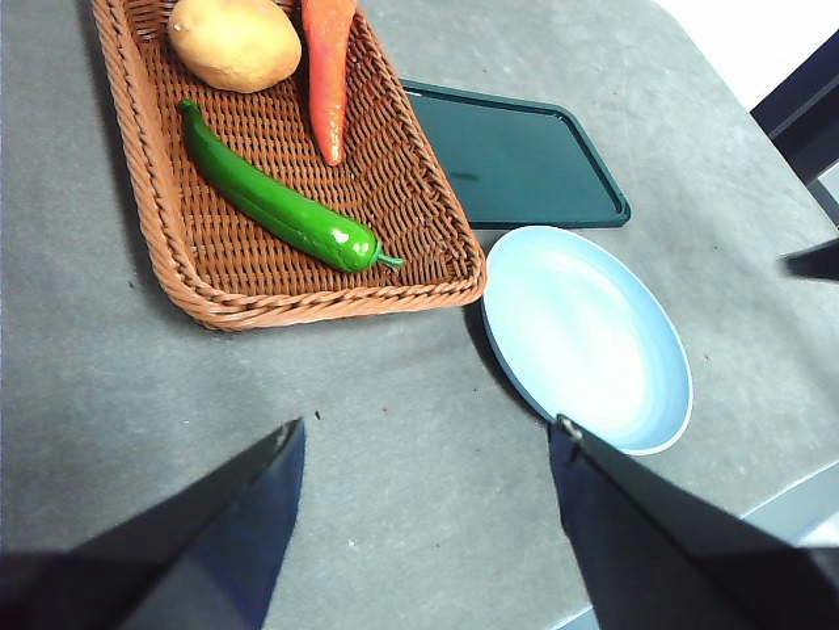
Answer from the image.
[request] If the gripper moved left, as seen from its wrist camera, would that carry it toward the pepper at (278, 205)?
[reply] yes
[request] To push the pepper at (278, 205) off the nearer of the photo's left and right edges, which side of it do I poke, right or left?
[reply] right
